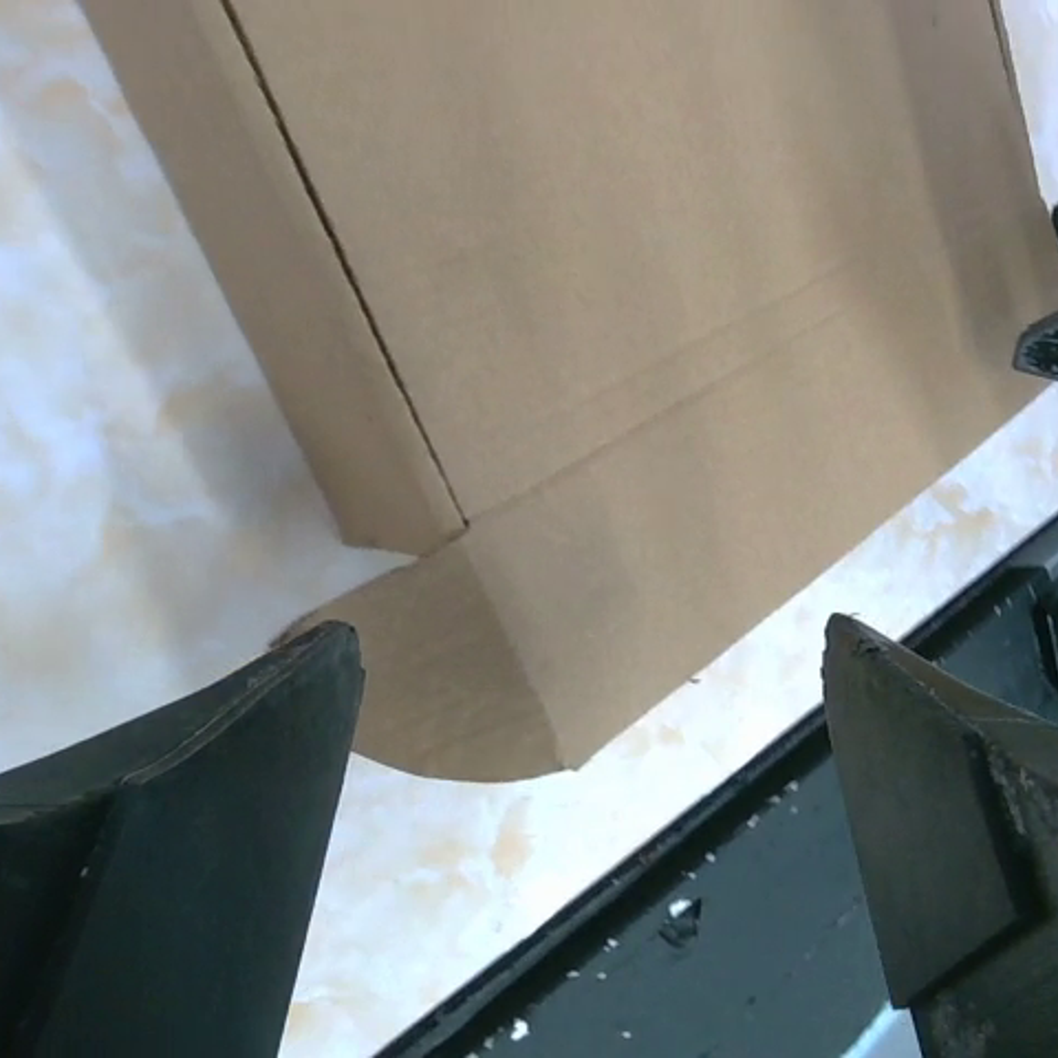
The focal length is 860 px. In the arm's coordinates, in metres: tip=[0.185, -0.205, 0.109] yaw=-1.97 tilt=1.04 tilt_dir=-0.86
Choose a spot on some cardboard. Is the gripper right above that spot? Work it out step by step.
Cardboard: pixel (627, 298)
Going straight down, the gripper lands at: (495, 626)
Gap right in the picture ≈ 0.035 m
Gap up in the picture ≈ 0.072 m
Picture right, in the arm's axes = (cos(yaw), sin(yaw)) = (cos(-1.97), sin(-1.97)) = (-0.389, -0.921)
Picture up, in the arm's axes = (-sin(yaw), cos(yaw)) = (0.921, -0.389)
Move = gap right * picture right + gap up * picture up = 0.035 * (-0.389, -0.921) + 0.072 * (0.921, -0.389) = (0.053, -0.060) m
New position = tip + move = (0.185, -0.205) + (0.053, -0.060) = (0.238, -0.265) m
Distance to move = sqrt(0.053^2 + (-0.060)^2) = 0.080 m
Lined up (within 0.02 m)? 0.080 >= 0.02, so no
